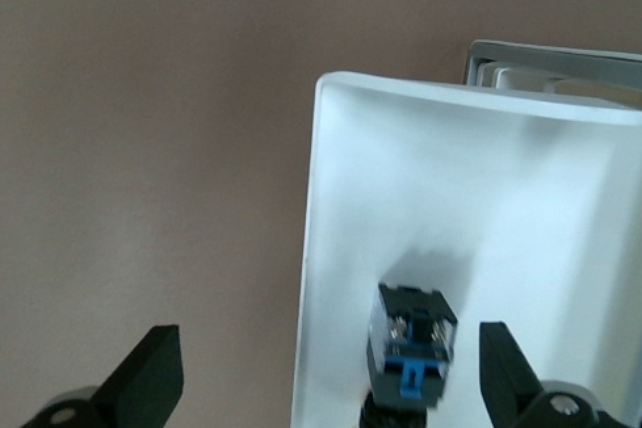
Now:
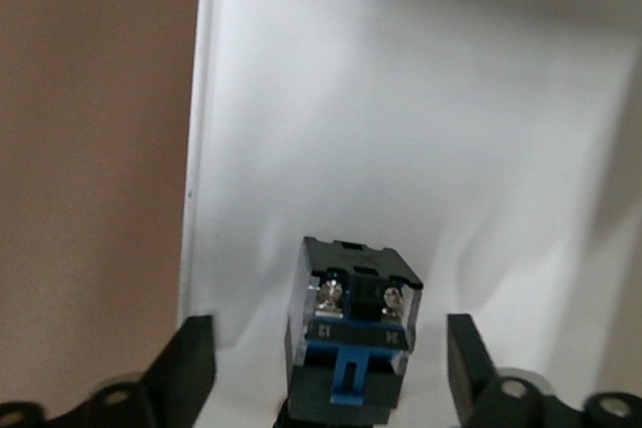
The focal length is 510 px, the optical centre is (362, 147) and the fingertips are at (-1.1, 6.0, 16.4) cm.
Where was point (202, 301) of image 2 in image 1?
[314, 325]
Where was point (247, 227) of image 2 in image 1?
[340, 278]
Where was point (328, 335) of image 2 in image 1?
[398, 353]
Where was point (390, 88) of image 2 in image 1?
[436, 185]
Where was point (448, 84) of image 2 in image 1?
[476, 180]
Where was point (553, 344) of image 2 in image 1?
[557, 346]
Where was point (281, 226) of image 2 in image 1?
[363, 276]
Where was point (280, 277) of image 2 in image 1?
[362, 309]
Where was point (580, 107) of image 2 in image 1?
[573, 192]
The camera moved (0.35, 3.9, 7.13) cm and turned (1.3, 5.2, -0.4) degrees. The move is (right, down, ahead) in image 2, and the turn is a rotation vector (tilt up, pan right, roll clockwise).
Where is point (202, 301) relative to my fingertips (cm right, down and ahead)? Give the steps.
In image 1: (314, 325)
Lens distortion: small
Without the rotation = (314, 325) rotated by (-1.3, -5.2, 0.4) degrees = (265, 340)
Shift in x = 265 - 202 = 63 px
Pixels from centre = 265 - 362 = -97 px
Depth = (focal length × move right - pixels from centre × move ahead) / shift = (510 × 0.35 - (-97) × 7.13) / 63 = (178.5 - (-691.61)) / 63 = 870.11 / 63 = 13.8 cm
Right of the camera = (x - centre x) × depth / focal length = (202 - 362) × 13.8 / 510 = -4.3 cm
Down from the camera = (y - centre y) × depth / focal length = (301 - 147) × 13.8 / 510 = 4.2 cm
From the fingertips = (right, down, depth) - fingertips = (-4.3, 4.2, 13.8) - (-1.1, 6.0, 16.4) = (-3.2, -1.8, -2.6) cm
Would closing now pinch that exact spot? no
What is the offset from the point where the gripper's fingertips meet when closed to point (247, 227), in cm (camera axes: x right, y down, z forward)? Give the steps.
In image 1: (340, 278)
Lens distortion: small
Without the rotation = (340, 278) rotated by (-1.3, -5.2, 0.4) degrees = (292, 291)
Shift in y = 291 - 227 = 64 px
Pixels from centre = 291 - 147 = 144 px
Depth = (focal length × move down - pixels from centre × move ahead) / shift = (510 × 3.9 - 144 × 7.13) / 64 = (1989 - 1026.72) / 64 = 962.28 / 64 = 15.0 cm
Right of the camera = (x - centre x) × depth / focal length = (247 - 362) × 15.0 / 510 = -3.4 cm
Down from the camera = (y - centre y) × depth / focal length = (227 - 147) × 15.0 / 510 = 2.4 cm
From the fingertips = (right, down, depth) - fingertips = (-3.4, 2.4, 15.0) - (-1.1, 6.0, 16.4) = (-2.3, -3.6, -1.4) cm
Would closing now pinch that exact spot? no
